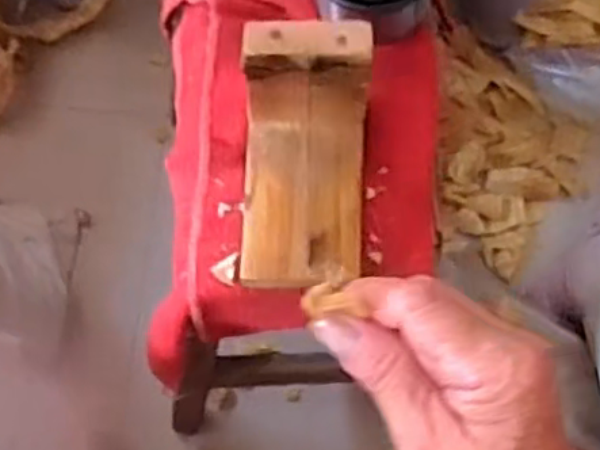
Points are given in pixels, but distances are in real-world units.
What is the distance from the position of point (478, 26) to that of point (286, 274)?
2.199ft

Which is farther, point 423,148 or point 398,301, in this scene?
point 423,148

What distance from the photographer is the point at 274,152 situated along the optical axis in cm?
45.0

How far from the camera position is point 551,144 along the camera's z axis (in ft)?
3.100

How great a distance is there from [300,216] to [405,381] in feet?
0.515

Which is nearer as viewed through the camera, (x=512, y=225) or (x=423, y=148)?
(x=423, y=148)

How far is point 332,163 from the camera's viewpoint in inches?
17.55

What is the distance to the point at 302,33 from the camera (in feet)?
1.313

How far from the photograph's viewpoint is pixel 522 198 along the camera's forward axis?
924mm

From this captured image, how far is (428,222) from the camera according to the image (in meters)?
0.448

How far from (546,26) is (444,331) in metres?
0.741

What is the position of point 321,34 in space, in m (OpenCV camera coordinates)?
(0.010, -0.086, 0.400)

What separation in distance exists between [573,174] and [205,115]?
1.909 feet

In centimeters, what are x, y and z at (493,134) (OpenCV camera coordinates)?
(21.0, -9.6, 94.0)

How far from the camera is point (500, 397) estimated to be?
278mm

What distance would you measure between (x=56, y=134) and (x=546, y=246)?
0.555 m

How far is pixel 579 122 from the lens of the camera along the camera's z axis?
37.32 inches

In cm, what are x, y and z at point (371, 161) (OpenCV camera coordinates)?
(3.9, -3.3, 46.6)

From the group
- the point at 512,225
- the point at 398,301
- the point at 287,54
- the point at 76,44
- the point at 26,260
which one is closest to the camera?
the point at 398,301

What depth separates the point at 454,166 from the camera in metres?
0.922

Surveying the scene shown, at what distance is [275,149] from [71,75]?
61.3cm

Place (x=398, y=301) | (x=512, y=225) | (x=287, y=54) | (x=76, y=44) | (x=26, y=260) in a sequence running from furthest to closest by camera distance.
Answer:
(x=76, y=44) → (x=512, y=225) → (x=26, y=260) → (x=287, y=54) → (x=398, y=301)
